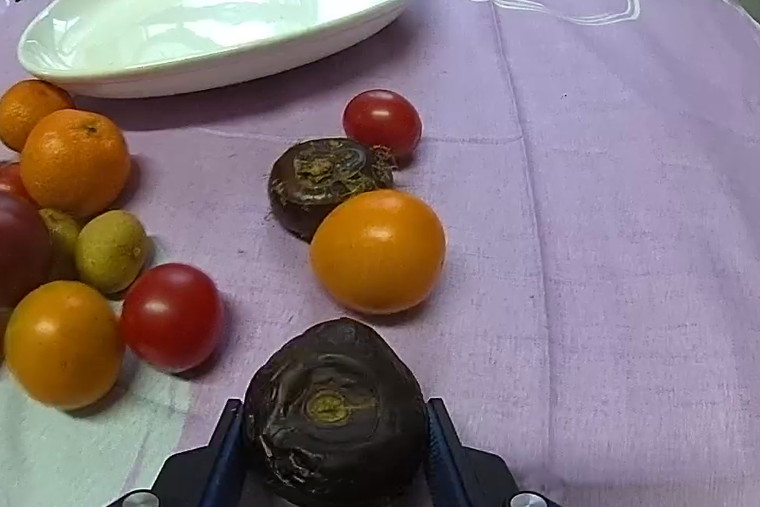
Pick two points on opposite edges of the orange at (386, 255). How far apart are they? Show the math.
True size ≈ 3.6 cm
Edge pixels: (322, 223), (436, 280)
Size in the image = sqrt((436 - 322)^2 + (280 - 223)^2) = 127 px
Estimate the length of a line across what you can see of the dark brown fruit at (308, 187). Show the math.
True size ≈ 3.9 cm
Edge pixels: (273, 211), (369, 148)
Size in the image = sqrt((369 - 273)^2 + (211 - 148)^2) = 115 px
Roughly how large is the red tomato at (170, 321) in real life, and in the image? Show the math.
True size ≈ 2.9 cm
Edge pixels: (156, 366), (189, 266)
Size in the image = sqrt((189 - 156)^2 + (366 - 266)^2) = 105 px
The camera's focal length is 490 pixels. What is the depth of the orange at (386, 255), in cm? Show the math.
Depth = focal length * true size / size in the image = 490 * 3.6 / 127 = 13.9 cm
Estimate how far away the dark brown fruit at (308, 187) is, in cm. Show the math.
Depth = focal length * true size / size in the image = 490 * 3.9 / 115 = 16.6 cm
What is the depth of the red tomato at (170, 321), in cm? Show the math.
Depth = focal length * true size / size in the image = 490 * 2.9 / 105 = 13.5 cm
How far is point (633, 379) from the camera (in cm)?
12.4
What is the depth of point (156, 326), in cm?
12.5
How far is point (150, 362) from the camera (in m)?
0.130
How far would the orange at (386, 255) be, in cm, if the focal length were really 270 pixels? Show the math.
Depth = focal length * true size / size in the image = 270 * 3.6 / 127 = 7.7 cm
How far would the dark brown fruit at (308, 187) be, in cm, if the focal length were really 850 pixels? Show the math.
Depth = focal length * true size / size in the image = 850 * 3.9 / 115 = 28.8 cm
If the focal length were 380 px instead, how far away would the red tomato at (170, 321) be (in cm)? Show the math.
Depth = focal length * true size / size in the image = 380 * 2.9 / 105 = 10.5 cm
